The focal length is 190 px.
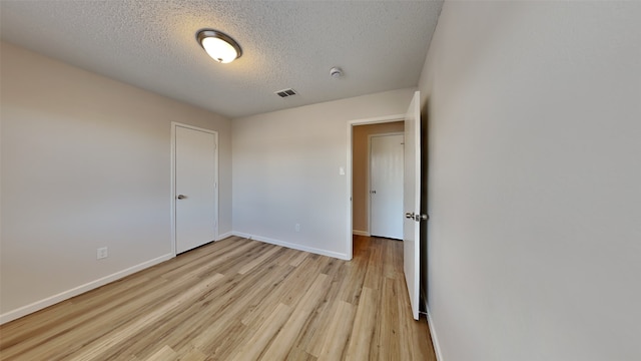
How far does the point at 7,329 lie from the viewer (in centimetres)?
147

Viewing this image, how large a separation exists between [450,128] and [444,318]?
3.75ft

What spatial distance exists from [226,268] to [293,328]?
4.29ft

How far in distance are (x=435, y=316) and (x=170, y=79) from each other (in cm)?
331

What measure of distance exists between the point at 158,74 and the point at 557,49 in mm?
2835

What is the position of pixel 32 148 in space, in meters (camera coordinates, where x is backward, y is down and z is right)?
(-1.64, -0.27, -2.48)

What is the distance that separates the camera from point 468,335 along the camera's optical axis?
2.73 ft

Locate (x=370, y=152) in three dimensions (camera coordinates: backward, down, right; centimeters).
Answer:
(-355, -51, 93)

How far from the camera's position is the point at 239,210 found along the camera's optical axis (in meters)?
3.51

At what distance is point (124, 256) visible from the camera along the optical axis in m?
2.19

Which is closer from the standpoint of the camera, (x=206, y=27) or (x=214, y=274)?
(x=206, y=27)

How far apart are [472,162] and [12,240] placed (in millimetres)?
3321

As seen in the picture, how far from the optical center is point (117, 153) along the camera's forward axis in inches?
84.0

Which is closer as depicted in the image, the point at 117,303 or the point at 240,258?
the point at 117,303

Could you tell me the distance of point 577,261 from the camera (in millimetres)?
354

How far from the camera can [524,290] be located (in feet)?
1.62

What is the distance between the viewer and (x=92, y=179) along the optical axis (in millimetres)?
1967

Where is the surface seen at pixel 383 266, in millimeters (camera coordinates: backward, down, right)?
(-2436, 1098, 802)

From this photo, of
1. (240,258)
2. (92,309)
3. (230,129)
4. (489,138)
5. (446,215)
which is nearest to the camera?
(489,138)

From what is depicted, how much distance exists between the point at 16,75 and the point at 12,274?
5.37 feet

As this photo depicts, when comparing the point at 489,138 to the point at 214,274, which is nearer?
the point at 489,138

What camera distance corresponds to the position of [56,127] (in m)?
1.75

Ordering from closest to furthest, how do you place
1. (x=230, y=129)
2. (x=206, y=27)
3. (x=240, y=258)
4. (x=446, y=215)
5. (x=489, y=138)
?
(x=489, y=138), (x=446, y=215), (x=206, y=27), (x=240, y=258), (x=230, y=129)
